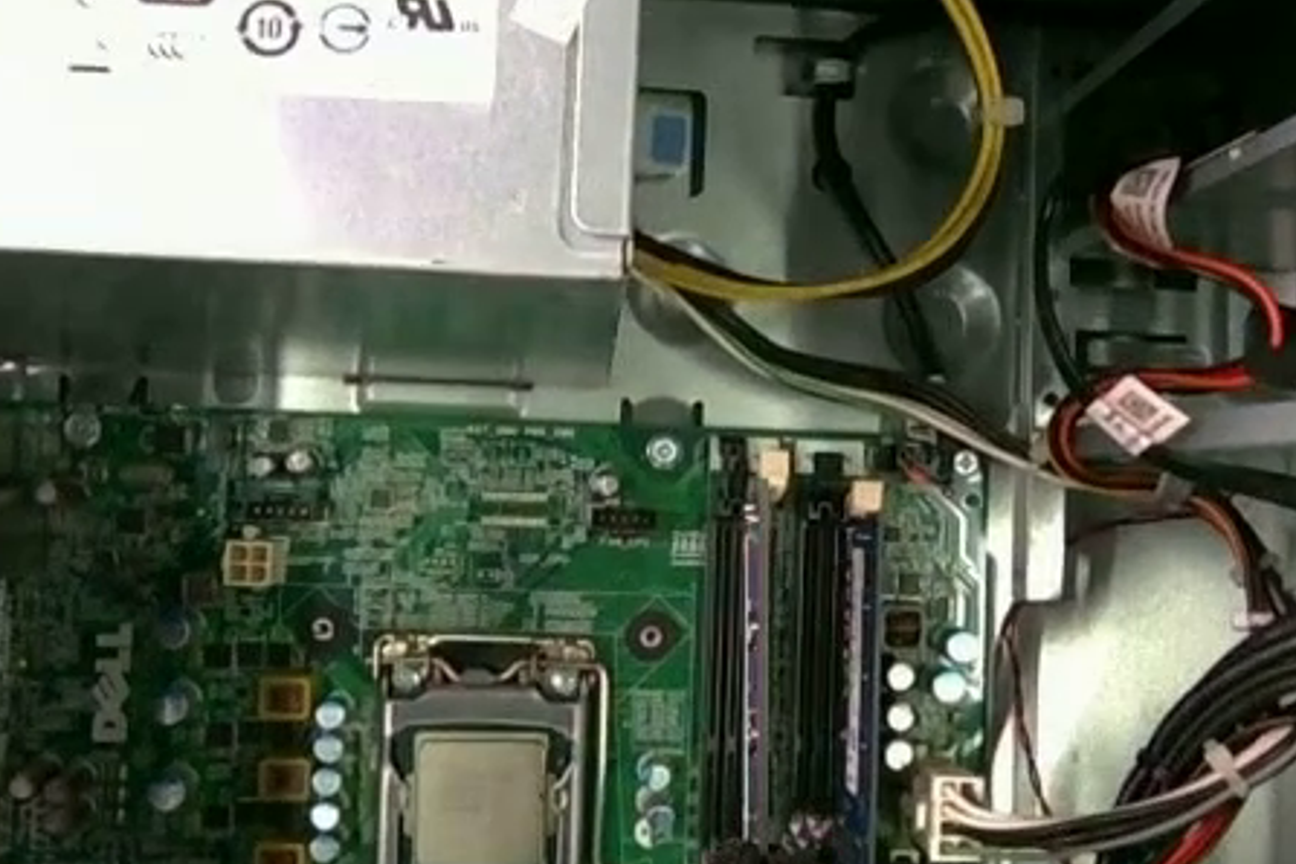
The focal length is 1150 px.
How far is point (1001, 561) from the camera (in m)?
0.286
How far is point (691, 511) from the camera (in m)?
0.270
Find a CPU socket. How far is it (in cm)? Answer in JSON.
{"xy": [482, 824], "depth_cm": 25.8}
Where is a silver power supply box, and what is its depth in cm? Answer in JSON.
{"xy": [198, 50], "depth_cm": 12.6}
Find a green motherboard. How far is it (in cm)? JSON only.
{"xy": [346, 714], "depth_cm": 26.1}
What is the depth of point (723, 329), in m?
0.264
